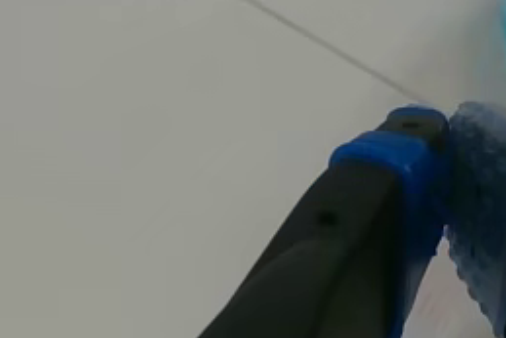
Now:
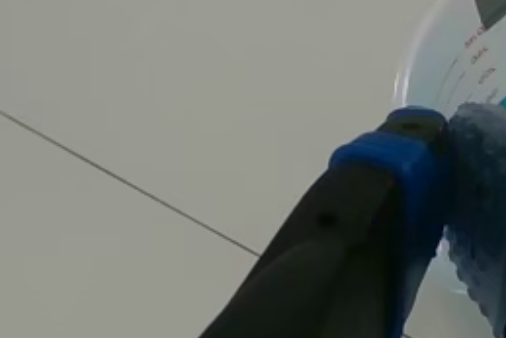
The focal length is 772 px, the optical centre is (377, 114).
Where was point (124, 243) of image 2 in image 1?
[162, 8]
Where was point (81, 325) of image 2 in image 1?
[112, 74]
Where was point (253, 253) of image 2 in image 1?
[286, 28]
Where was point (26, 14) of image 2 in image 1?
out of view
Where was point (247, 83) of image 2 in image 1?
out of view
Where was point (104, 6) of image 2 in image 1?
out of view
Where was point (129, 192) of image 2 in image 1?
out of view
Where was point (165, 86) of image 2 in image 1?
out of view
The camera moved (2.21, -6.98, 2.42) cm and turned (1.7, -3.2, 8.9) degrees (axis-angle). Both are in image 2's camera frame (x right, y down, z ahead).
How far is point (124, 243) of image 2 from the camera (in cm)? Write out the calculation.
Same point in image 1: (162, 8)
Lens distortion: small
With the camera's turn undone = (162, 8) rotated by (-1.7, 3.2, -8.9) degrees = (196, 63)
Shift in y = 63 − 243 = -180 px
Pixels from centre = 63 − 114 = -51 px
Depth = (focal length × move down − pixels from centre × move ahead) ÷ shift = (772 × (-6.98) − (-51) × 2.42) ÷ (-180) = (-5388.56 − (-123.42)) ÷ (-180) = -5265.14 ÷ (-180) = 29.3 cm
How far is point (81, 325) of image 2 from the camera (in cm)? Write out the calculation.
Same point in image 1: (112, 74)
Lens distortion: small
With the camera's turn undone = (112, 74) rotated by (-1.7, 3.2, -8.9) degrees = (158, 135)
Shift in y = 135 − 325 = -190 px
Pixels from centre = 135 − 114 = 21 px
Depth = (focal length × move down − pixels from centre × move ahead) ÷ shift = (772 × (-6.98) − 21 × 2.42) ÷ (-190) = (-5388.56 − 50.82) ÷ (-190) = -5439.38 ÷ (-190) = 28.6 cm
